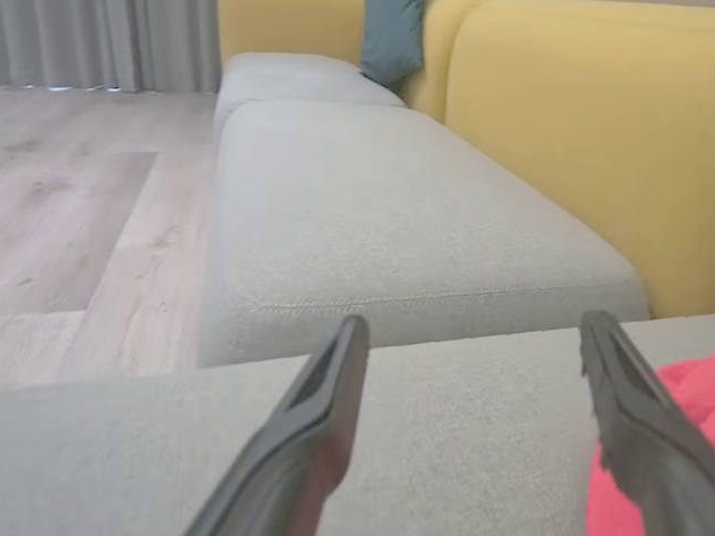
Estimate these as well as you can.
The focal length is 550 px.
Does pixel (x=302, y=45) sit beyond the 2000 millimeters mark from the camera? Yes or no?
yes
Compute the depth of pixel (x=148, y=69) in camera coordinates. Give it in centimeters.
343.1 centimeters
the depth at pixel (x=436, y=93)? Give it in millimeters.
1657 millimeters
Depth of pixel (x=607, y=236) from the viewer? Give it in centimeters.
82.7 centimeters
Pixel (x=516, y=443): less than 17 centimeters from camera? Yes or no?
no
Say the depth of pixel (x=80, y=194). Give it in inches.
72.0 inches
